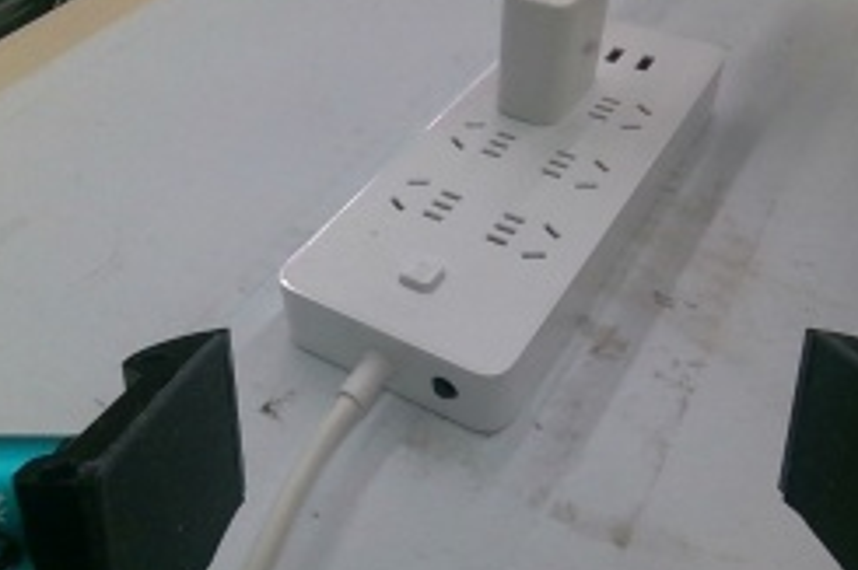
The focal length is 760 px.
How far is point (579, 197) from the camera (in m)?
0.272
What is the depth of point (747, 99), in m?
0.361
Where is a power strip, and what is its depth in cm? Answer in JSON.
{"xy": [446, 274], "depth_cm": 24.8}
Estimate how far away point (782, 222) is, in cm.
30.5
